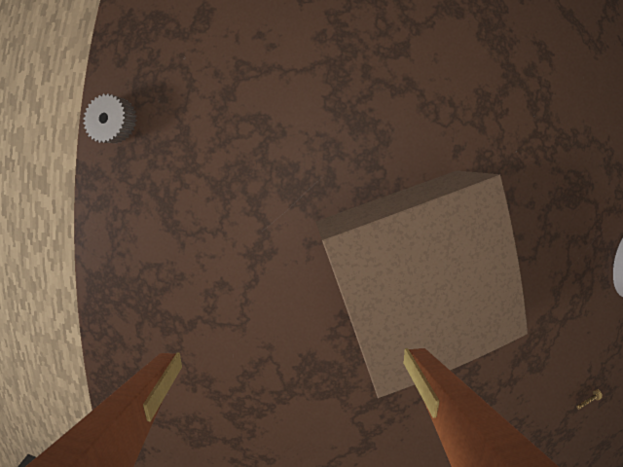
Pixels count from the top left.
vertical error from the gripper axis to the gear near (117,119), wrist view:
Up 10.6 cm.
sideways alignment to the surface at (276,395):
Left 1.8 cm.
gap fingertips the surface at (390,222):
13.0 cm.
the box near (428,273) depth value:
22.6 cm.
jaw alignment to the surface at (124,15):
Left 14.8 cm, up 20.5 cm.
